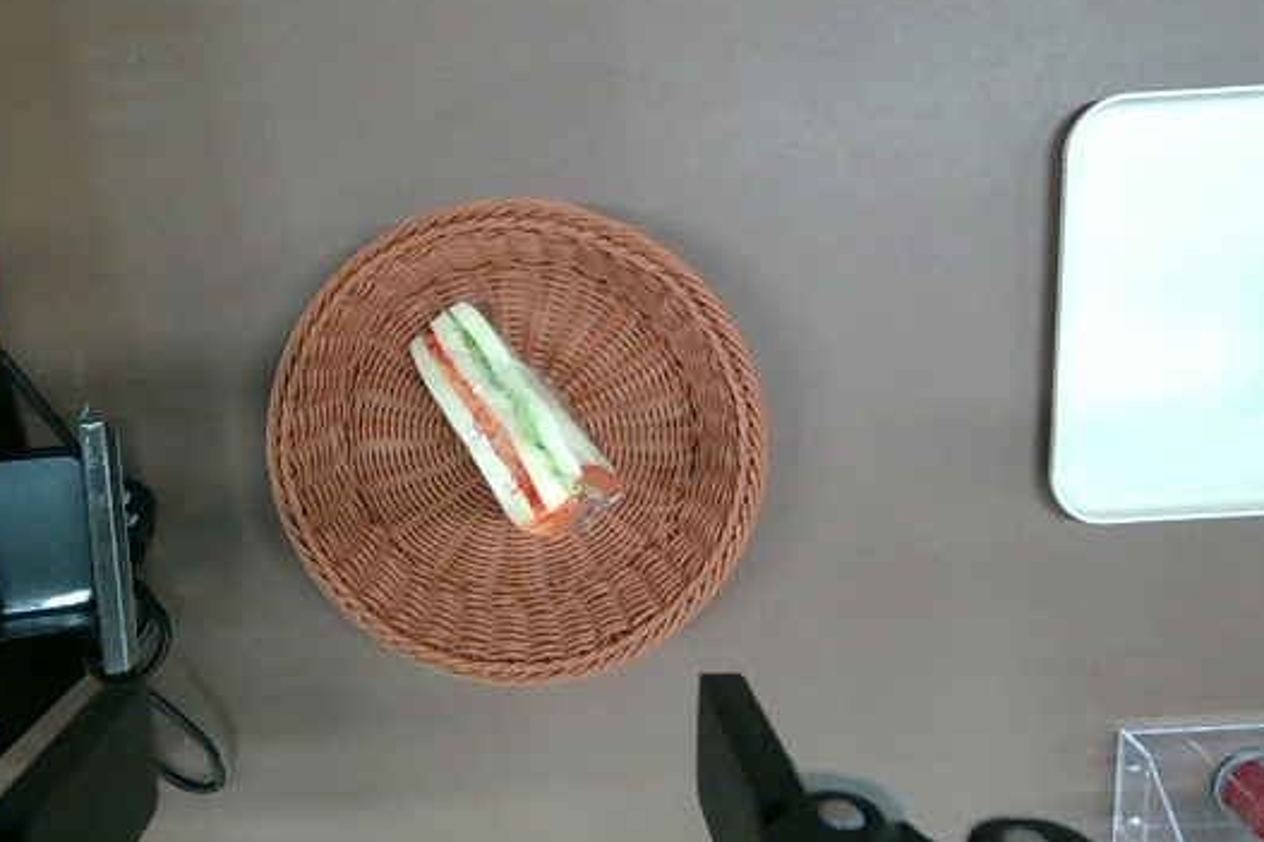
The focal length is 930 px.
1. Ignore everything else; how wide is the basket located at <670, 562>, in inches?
I'd say 11.4in.
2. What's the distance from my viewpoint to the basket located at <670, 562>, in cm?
About 58.0cm from the camera.
